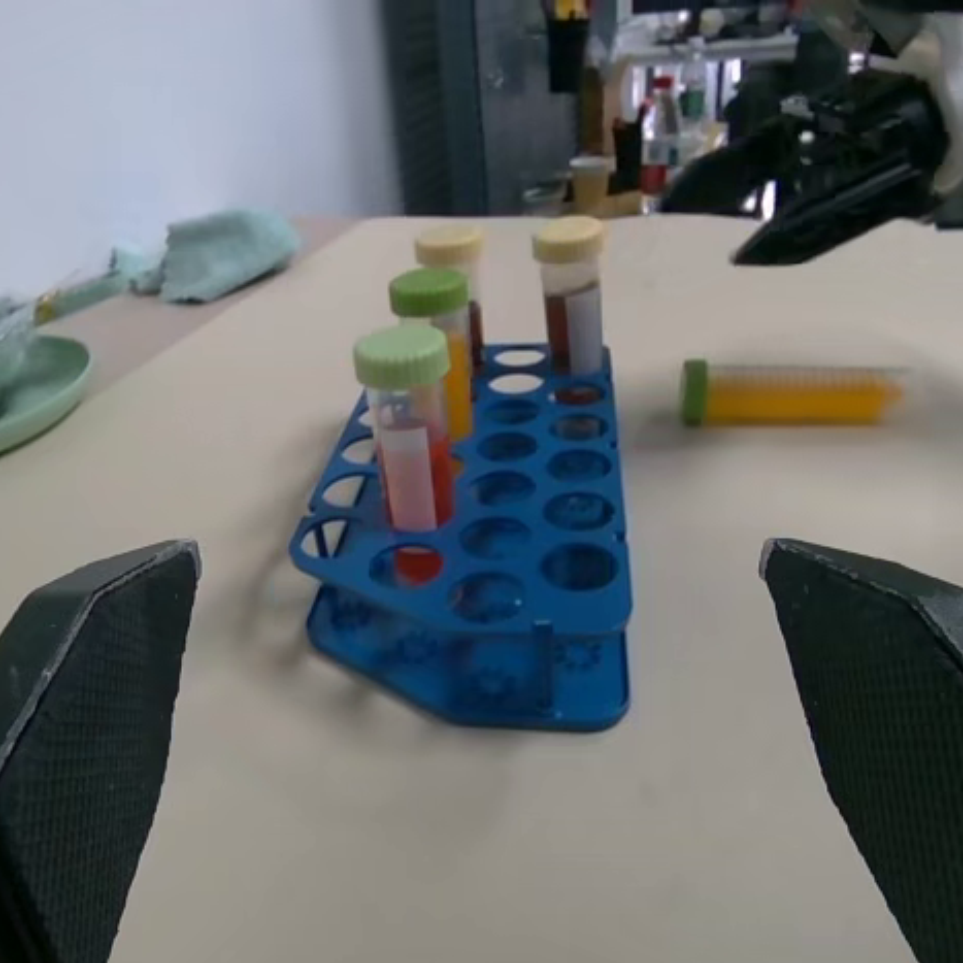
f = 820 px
Q1. How is the yellow test tube positioned relative to the camera? Give its x, y, z in millimetres, where the axes are x right, y down, z forward.
A1. (172, -60, 435)

